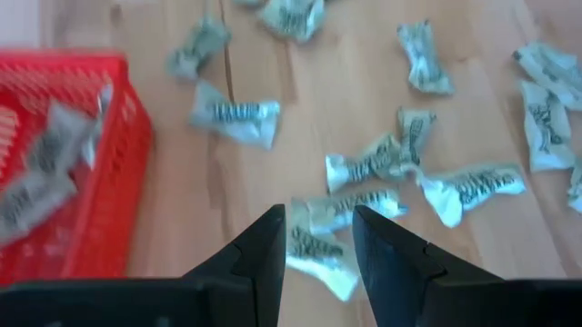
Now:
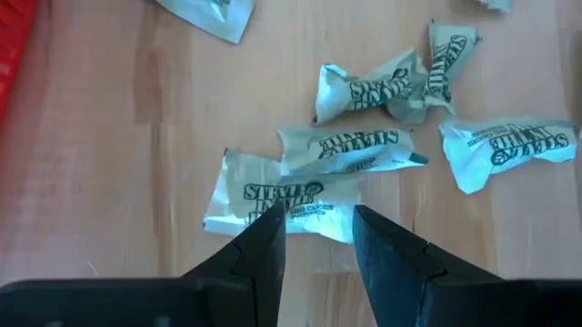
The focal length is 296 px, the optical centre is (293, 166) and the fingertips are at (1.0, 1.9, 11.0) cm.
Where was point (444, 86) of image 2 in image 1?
[412, 155]
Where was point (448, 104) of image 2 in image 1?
[417, 167]
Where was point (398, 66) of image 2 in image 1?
[379, 146]
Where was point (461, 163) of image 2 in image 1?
[441, 206]
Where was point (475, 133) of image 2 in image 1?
[445, 183]
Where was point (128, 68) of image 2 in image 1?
[203, 175]
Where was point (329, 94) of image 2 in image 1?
[335, 173]
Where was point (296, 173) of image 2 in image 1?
[320, 228]
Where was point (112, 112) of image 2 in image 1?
[195, 204]
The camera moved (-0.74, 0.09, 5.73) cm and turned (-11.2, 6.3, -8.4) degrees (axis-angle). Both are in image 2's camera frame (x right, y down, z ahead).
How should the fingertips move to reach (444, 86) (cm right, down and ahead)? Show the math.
Match in image 1: (412, 155)
Lens distortion: small
Corrected for the turn = (412, 155) rotated by (11.2, -6.3, 8.4) degrees = (382, 113)
Parallax in x = 382 - 444 = -62 px
Pixels from centre = 382 - 293 = 89 px
Depth = (focal length · move right - pixels from centre · move ahead) / parallax = (296 · (-0.74) - 89 · 5.73) / (-62) = (-219.04 - 509.97) / (-62) = -729.01 / (-62) = 11.8 cm
Right of the camera = (x - centre x) · depth / focal length = (444 - 293) · 11.8 / 296 = 6.0 cm
Down from the camera = (y - centre y) · depth / focal length = (86 - 166) · 11.8 / 296 = -3.2 cm
Offset = (right, down, depth) - fingertips = (6.0, -3.2, 11.8) - (1.0, 1.9, 11.0) = (5.0, -5.1, 0.8) cm
If I closed now, would that point be between the fingertips? no
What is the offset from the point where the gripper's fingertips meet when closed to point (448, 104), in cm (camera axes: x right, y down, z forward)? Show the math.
Match in image 1: (417, 167)
Lens distortion: small
Corrected for the turn = (417, 167) rotated by (11.2, -6.3, 8.4) degrees = (384, 125)
Parallax in x = 384 - 448 = -64 px
Pixels from centre = 384 - 293 = 91 px
Depth = (focal length · move right - pixels from centre · move ahead) / parallax = (296 · (-0.74) - 91 · 5.73) / (-64) = (-219.04 - 521.43) / (-64) = -740.47 / (-64) = 11.6 cm
Right of the camera = (x - centre x) · depth / focal length = (448 - 293) · 11.6 / 296 = 6.1 cm
Down from the camera = (y - centre y) · depth / focal length = (104 - 166) · 11.6 / 296 = -2.4 cm
Offset = (right, down, depth) - fingertips = (6.1, -2.4, 11.6) - (1.0, 1.9, 11.0) = (5.1, -4.3, 0.6) cm
If I closed now, would that point be between the fingertips? no
